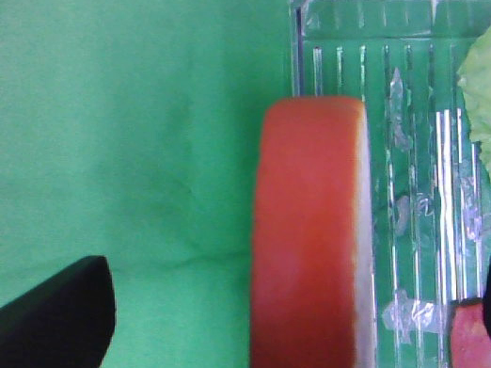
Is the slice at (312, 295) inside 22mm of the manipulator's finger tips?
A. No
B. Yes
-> A
